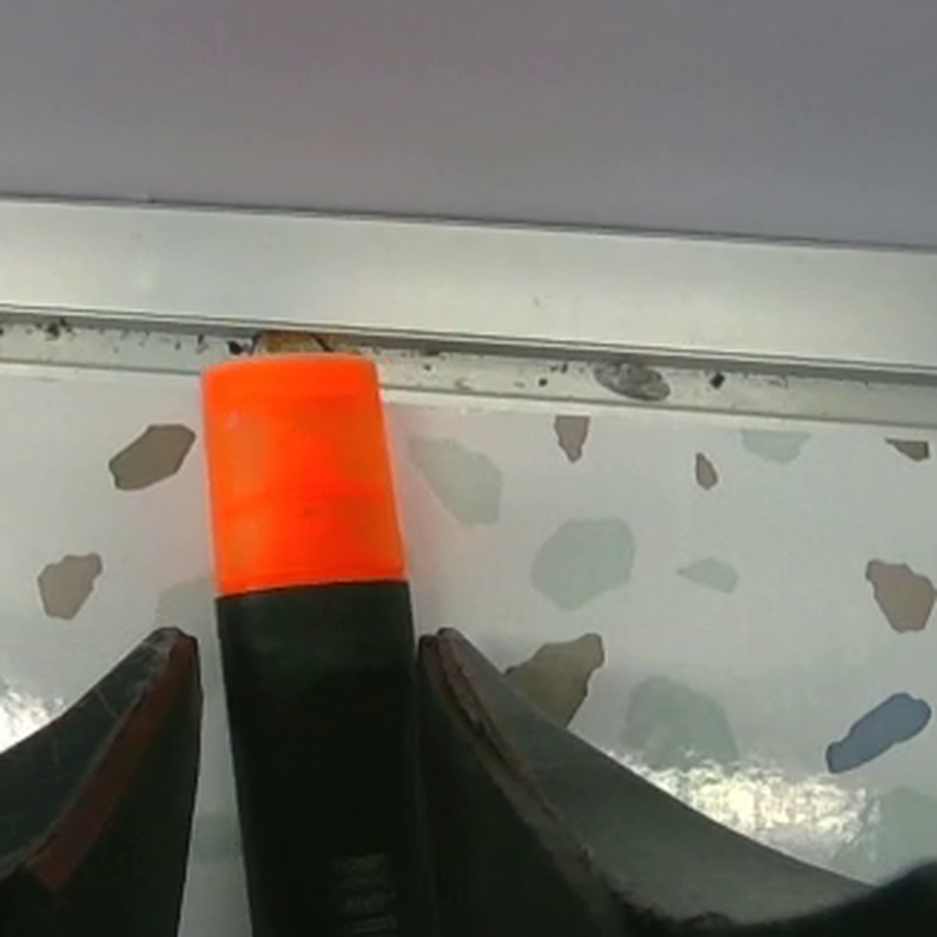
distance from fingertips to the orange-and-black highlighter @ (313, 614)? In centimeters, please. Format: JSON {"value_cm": 1.1}
